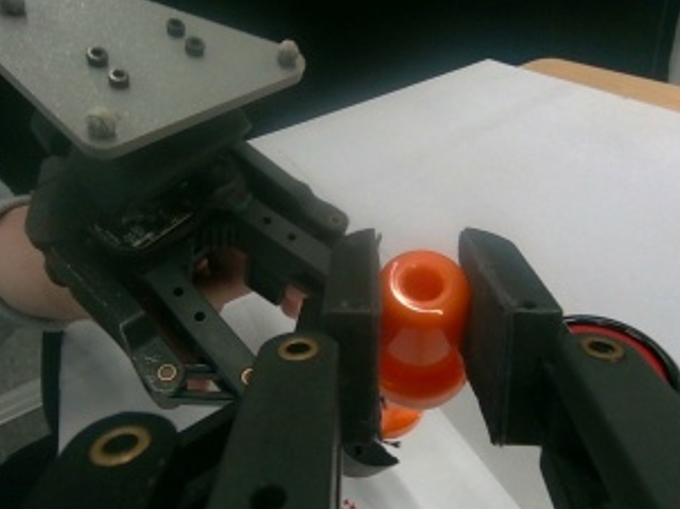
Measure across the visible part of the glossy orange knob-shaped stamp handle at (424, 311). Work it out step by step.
True span ≈ 3.0 cm
Endpoints: (421, 408), (427, 252)
Span in pixels = sqrt((427 - 421)^2 + (408 - 252)^2) = 156 px
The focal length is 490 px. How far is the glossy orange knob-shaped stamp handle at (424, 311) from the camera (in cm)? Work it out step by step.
Depth = focal length * true span / span in pixels = 490 * 3.0 / 156 = 9.4 cm
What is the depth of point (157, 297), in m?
0.141
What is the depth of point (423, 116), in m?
0.488
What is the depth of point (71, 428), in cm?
24.1
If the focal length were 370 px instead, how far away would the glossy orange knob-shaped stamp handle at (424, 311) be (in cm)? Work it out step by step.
Depth = focal length * true span / span in pixels = 370 * 3.0 / 156 = 7.1 cm
